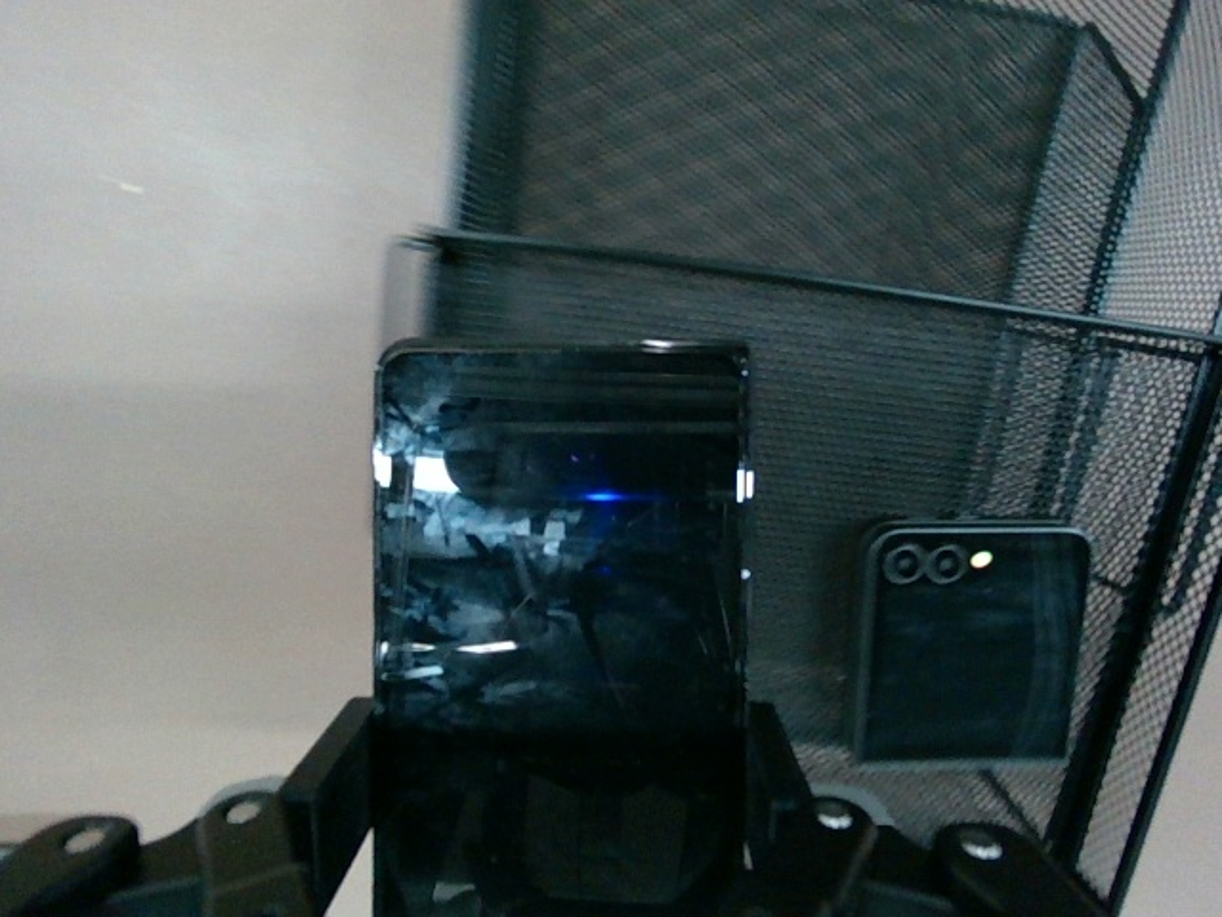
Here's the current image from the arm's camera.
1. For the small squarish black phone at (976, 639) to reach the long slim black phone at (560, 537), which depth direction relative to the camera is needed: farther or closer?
Closer
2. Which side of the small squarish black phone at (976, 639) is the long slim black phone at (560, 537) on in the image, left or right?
Left
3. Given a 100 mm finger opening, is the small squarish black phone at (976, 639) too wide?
No
